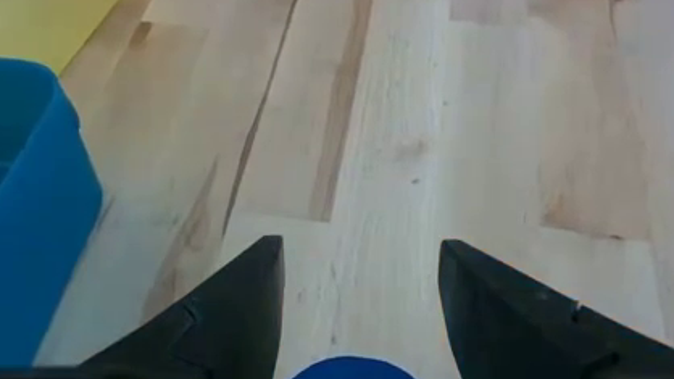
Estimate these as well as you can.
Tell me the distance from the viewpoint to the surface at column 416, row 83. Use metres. 0.27m or so.
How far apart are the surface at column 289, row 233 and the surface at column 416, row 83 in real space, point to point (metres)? Around 0.10m, point to point.
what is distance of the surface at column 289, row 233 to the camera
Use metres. Depth: 0.22m.
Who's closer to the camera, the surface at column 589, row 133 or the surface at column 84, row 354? The surface at column 84, row 354, it seems.
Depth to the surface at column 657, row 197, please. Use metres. Close to 0.23m.
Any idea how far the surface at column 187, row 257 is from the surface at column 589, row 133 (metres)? approx 0.19m
